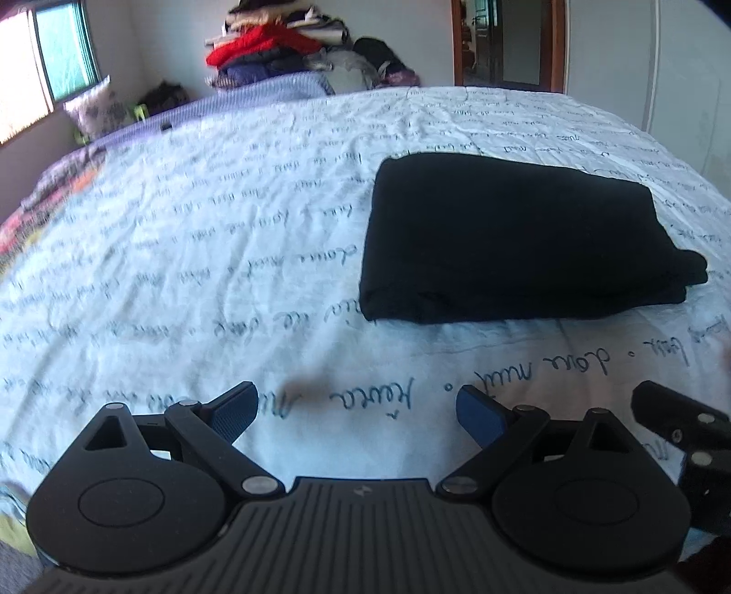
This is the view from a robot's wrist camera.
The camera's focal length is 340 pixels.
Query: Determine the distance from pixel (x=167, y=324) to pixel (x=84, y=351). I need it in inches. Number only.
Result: 3.5
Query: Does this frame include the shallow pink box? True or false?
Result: false
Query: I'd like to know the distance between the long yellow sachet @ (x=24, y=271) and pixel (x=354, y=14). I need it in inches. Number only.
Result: not found
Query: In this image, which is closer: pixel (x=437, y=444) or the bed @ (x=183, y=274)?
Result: pixel (x=437, y=444)
